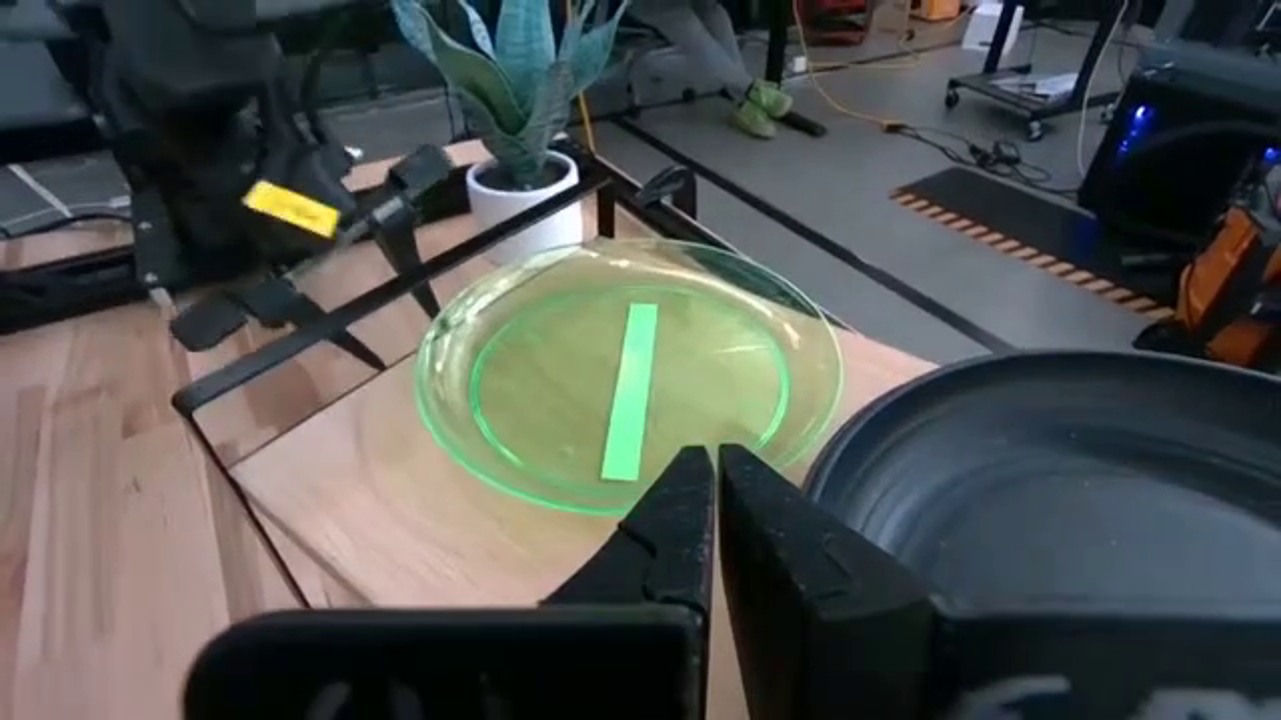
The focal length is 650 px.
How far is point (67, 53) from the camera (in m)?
0.723
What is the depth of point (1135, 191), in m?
2.329
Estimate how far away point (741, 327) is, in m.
0.271
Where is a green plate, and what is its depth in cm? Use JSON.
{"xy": [625, 351], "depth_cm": 26.2}
